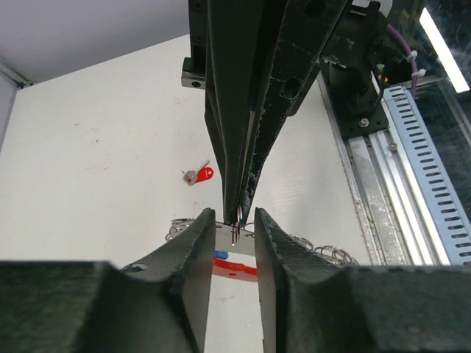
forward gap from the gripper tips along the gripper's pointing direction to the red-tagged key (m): 0.234
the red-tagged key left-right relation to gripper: left
